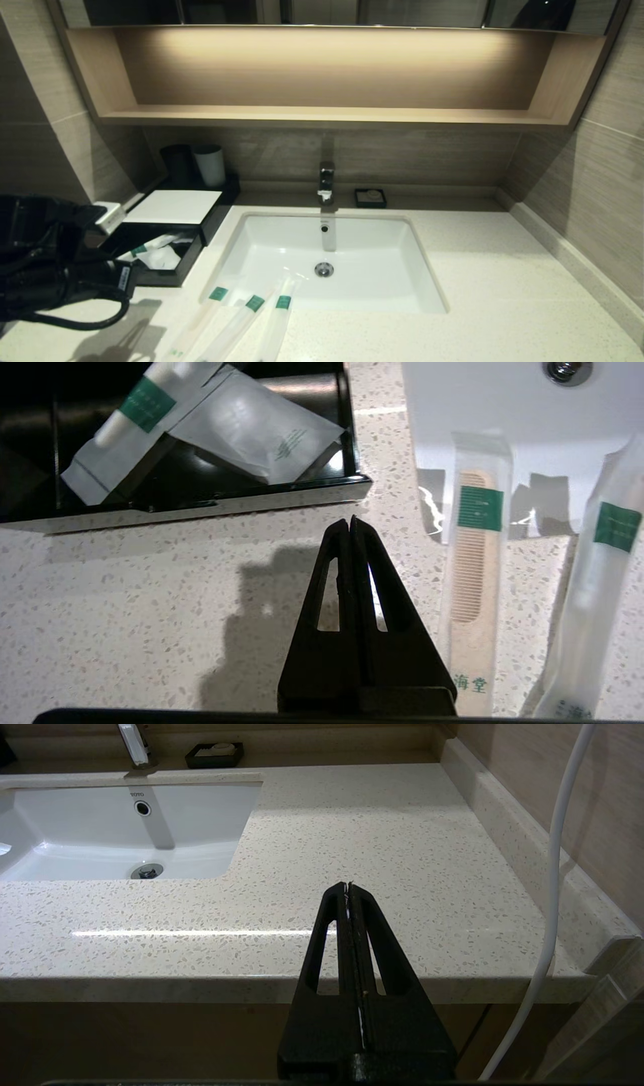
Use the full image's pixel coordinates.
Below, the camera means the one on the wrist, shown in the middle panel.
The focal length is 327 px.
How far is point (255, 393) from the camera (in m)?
0.202
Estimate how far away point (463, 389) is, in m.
0.371
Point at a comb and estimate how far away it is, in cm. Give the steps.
Position in the image: (475, 588)
Opposite edges: (446, 572), (500, 575)
Apparent size = √((500 - 446)² + (575 - 572)²) = 54 px
Real size ≈ 3.5 cm
Depth = focal length × real size / apparent size = 327 × 3.5 / 54 = 21.2 cm
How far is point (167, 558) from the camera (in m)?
0.220
